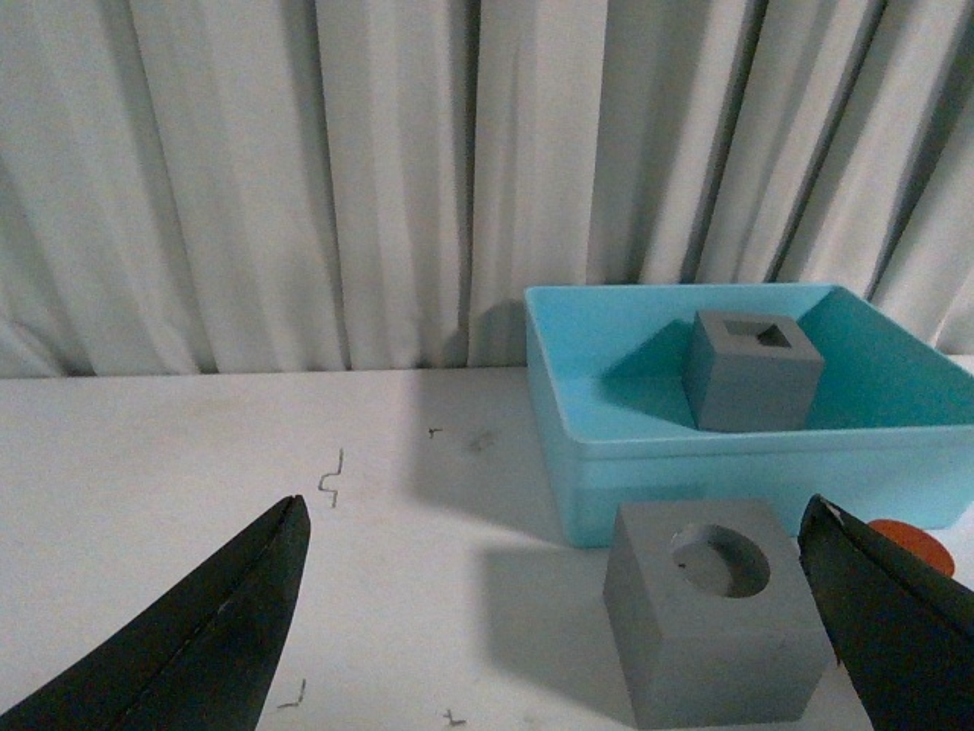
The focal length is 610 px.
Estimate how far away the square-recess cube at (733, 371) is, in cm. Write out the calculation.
Real size ≈ 12.0 cm
Endpoints: (684, 369), (819, 376)
Apparent size = √((819 − 684)² + (376 − 369)²) = 135 px
Distance = focal length × real size / apparent size = 610 × 12.0 / 135 = 54.2 cm
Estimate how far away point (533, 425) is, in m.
0.56
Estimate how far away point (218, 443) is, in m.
0.53
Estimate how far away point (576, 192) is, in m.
0.53
